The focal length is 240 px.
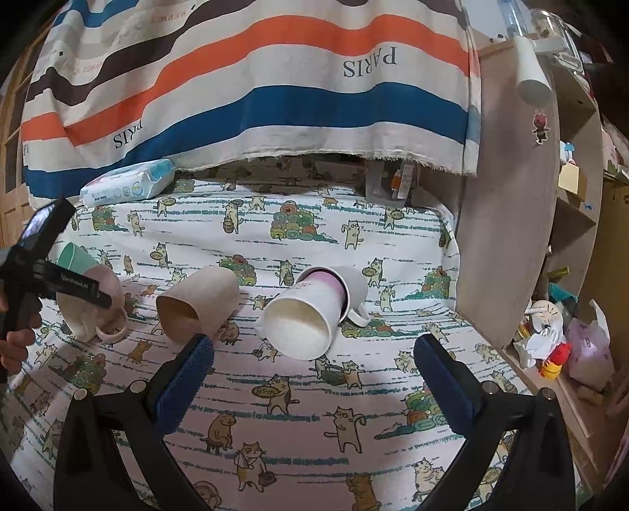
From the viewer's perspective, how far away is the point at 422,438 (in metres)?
0.162

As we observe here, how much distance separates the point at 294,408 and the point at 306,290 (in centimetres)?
12.3

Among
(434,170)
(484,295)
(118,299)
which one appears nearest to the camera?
(118,299)

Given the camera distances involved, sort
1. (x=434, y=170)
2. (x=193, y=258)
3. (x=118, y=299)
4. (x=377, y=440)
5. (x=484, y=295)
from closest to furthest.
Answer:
(x=377, y=440) < (x=118, y=299) < (x=484, y=295) < (x=193, y=258) < (x=434, y=170)

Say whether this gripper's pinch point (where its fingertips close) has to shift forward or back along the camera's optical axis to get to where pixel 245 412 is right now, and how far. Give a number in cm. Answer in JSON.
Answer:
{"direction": "forward", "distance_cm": 5.5}

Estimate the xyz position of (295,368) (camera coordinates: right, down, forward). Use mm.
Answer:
(-21, 112, 246)

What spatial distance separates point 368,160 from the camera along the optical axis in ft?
1.229

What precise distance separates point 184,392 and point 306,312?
0.693 feet

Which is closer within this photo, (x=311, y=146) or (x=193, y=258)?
(x=311, y=146)

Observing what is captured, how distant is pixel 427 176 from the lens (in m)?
0.448

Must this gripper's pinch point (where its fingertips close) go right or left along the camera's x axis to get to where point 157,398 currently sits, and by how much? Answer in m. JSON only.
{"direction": "left", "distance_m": 0.052}

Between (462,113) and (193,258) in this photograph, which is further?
(193,258)

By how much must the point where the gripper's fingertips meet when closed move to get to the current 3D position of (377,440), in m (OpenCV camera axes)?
(0.054, 0.116, 0.036)

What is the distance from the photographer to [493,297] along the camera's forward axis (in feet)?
1.004

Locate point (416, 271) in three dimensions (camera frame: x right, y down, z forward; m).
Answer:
(0.196, 0.011, 0.434)

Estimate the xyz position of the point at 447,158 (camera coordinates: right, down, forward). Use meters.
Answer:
(0.205, -0.165, 0.306)

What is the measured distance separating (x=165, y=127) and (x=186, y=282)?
333 millimetres

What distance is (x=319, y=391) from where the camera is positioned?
0.217m

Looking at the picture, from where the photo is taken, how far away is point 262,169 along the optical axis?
19.44 inches

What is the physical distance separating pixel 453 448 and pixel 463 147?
1.356 feet

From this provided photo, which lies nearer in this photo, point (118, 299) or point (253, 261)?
point (118, 299)

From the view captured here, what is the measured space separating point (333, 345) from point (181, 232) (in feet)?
1.011

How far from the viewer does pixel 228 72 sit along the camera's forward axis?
0.953ft

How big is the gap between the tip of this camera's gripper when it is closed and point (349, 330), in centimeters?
20.4

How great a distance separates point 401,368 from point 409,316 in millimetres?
147

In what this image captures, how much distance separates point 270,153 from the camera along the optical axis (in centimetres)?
31.8

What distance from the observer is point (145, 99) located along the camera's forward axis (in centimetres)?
32.4
